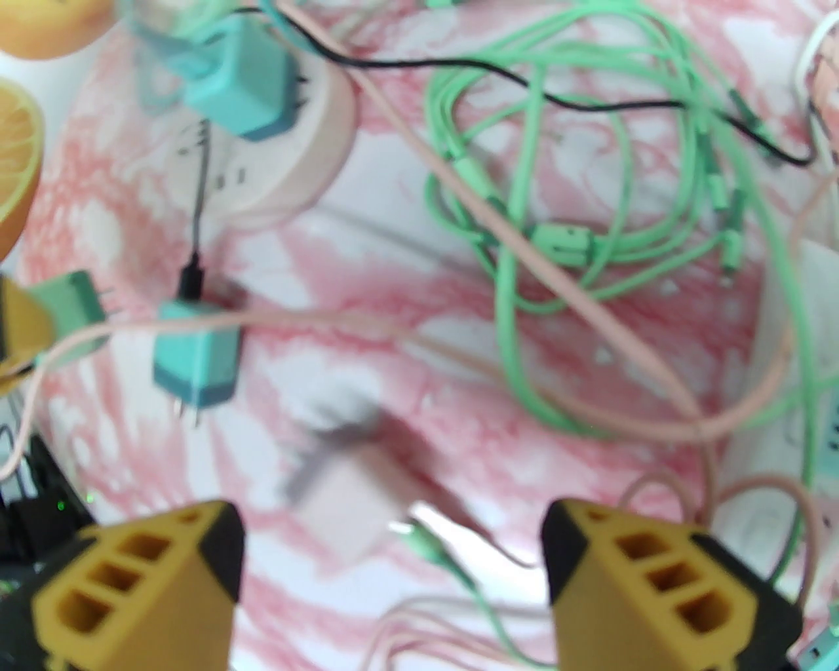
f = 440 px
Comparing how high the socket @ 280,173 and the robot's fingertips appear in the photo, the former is higher.
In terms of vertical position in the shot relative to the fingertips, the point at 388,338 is further up.
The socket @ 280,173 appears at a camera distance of 16.7 cm.
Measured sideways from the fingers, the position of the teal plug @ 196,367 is 8.9 cm to the left.
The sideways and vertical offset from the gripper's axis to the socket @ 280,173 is 4.8 cm to the left and 6.1 cm up.
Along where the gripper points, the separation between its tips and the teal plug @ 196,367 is 9.2 cm.
